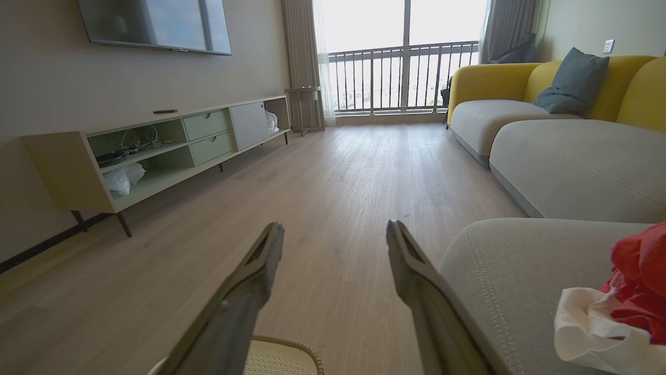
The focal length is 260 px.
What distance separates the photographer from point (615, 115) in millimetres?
1183

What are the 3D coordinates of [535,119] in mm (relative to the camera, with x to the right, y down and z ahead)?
(1116, -369, 1377)

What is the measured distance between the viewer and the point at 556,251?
35.7cm

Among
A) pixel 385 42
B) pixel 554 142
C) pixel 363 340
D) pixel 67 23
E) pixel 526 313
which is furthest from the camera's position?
pixel 385 42

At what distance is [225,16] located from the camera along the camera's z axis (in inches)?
89.16

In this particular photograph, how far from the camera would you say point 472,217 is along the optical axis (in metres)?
1.125

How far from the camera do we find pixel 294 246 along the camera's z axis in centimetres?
102.9

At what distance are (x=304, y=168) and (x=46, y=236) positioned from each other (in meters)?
1.431

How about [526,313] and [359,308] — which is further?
[359,308]

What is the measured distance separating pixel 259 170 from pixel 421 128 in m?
1.929

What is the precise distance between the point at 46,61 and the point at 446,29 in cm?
359.3

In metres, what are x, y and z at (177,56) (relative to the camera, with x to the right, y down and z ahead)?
(-1.103, -0.933, 1.807)

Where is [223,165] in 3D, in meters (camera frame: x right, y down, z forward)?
(-0.918, -0.183, 2.182)

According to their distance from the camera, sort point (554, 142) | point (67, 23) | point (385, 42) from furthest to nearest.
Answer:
point (385, 42)
point (67, 23)
point (554, 142)

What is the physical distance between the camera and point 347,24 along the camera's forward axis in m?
3.273

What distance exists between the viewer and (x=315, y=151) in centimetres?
239.1

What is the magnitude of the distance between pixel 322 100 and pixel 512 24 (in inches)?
90.51

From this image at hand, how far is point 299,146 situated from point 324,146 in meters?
0.271

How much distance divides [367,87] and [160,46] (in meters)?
2.544

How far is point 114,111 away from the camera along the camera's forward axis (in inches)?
56.06

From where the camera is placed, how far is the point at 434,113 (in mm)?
3201

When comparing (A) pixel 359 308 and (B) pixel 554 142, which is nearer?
(A) pixel 359 308

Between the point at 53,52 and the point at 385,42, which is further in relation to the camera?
the point at 385,42
